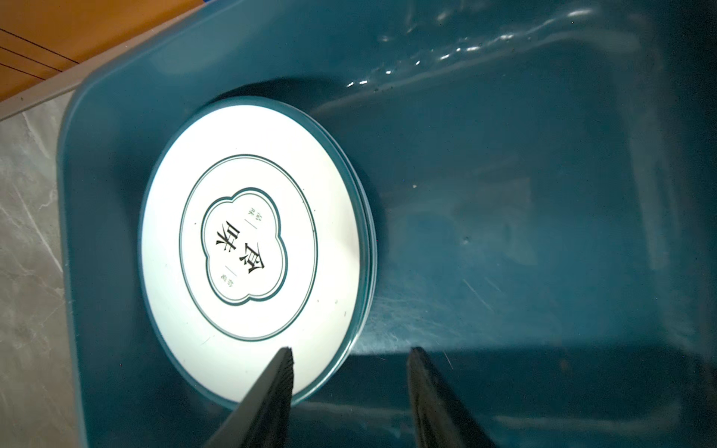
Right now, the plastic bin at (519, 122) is 14.5 centimeters from the gripper tips.
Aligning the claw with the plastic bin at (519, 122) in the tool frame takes 9.6 centimeters to the right and 6.9 centimeters up.
